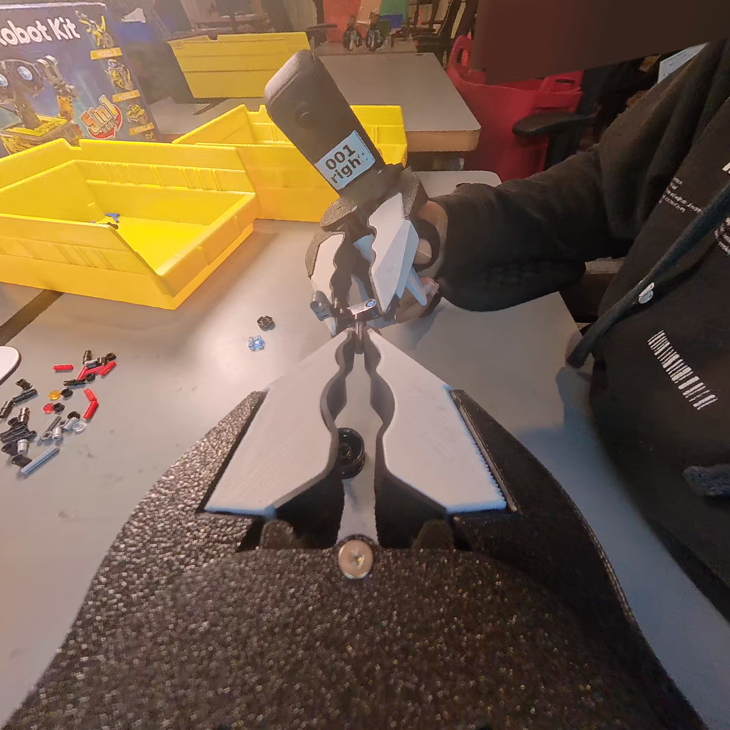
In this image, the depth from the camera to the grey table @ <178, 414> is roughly 256 millimeters.
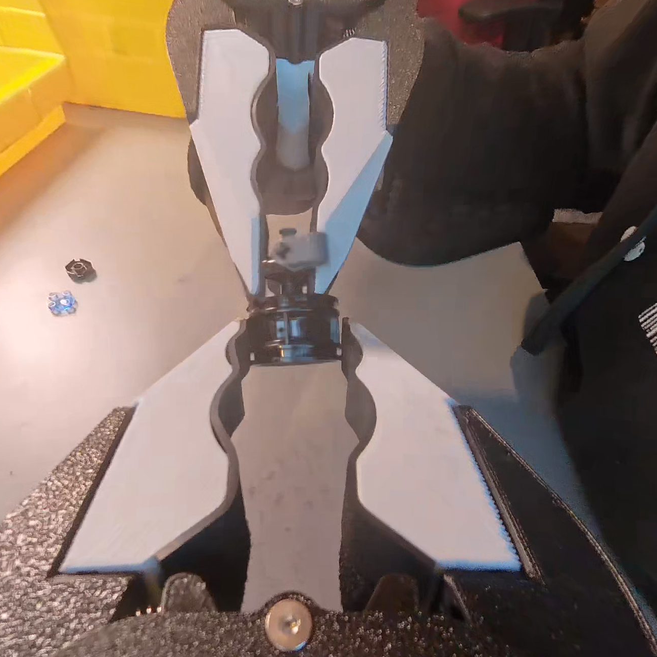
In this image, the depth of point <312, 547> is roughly 170 millimeters.
